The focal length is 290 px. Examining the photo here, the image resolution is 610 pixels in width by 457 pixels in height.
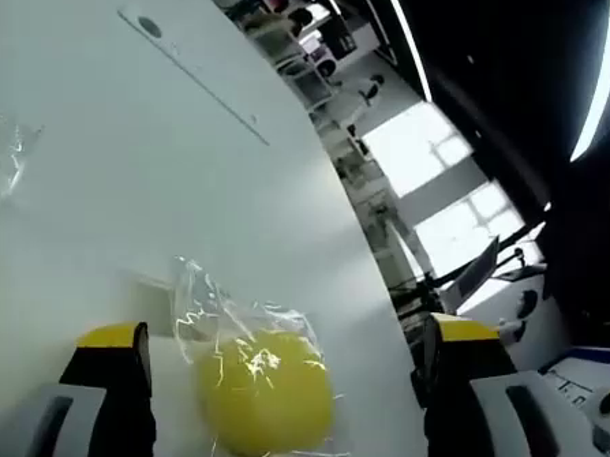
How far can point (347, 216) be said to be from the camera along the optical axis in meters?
0.714

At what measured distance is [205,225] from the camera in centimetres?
20.3

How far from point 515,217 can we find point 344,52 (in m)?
3.804

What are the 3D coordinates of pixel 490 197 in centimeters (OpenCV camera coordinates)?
(322.4, -42.9, 424.6)

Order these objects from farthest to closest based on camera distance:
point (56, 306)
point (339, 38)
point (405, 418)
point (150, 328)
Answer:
point (339, 38) → point (405, 418) → point (150, 328) → point (56, 306)

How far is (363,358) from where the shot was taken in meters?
0.353

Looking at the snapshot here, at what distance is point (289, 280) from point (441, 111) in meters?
5.946

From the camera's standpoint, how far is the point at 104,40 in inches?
6.44

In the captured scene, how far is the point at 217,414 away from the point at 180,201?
141 millimetres

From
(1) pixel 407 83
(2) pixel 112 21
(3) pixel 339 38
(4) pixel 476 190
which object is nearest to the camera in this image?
(2) pixel 112 21

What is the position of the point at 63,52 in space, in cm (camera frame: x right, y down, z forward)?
(-16.9, -11.6, 11.9)

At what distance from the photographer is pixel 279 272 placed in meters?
0.271

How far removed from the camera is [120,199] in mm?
140

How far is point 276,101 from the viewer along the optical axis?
65.0 cm

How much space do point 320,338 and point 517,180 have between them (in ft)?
15.713

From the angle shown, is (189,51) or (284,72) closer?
(189,51)

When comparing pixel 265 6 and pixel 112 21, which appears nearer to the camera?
pixel 112 21

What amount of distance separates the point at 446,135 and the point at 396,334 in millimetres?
5341

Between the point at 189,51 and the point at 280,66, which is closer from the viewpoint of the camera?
the point at 189,51

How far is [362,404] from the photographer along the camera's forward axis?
280 millimetres

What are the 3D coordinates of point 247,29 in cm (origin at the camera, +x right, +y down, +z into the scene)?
(-49.8, -176.6, 210.0)

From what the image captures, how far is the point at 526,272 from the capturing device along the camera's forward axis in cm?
133.5

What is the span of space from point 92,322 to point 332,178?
0.744 meters
